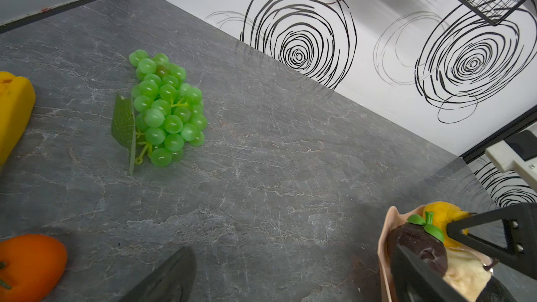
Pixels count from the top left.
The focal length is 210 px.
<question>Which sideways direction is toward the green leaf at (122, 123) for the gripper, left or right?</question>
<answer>Left.</answer>
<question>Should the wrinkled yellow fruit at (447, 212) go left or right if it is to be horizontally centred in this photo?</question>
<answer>Left.</answer>
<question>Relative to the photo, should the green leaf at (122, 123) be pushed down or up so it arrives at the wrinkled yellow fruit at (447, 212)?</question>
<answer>Down.</answer>
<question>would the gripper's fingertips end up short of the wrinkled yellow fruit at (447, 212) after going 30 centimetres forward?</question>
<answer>No.</answer>
